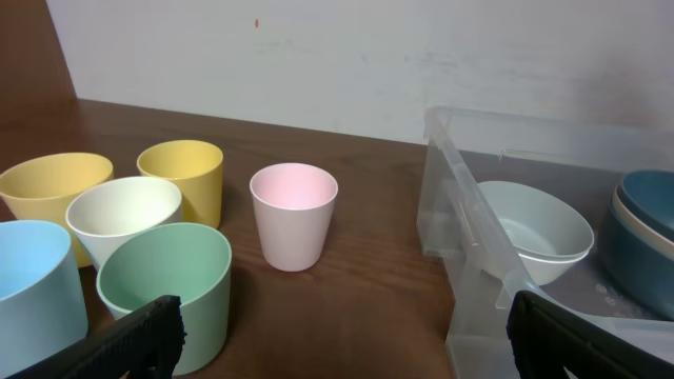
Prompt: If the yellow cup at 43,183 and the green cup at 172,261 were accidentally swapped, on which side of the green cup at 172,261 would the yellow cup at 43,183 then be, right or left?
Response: Right

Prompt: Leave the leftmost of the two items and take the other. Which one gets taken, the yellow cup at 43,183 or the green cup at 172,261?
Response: The green cup

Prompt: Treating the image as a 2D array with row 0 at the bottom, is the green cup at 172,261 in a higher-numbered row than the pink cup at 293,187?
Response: No

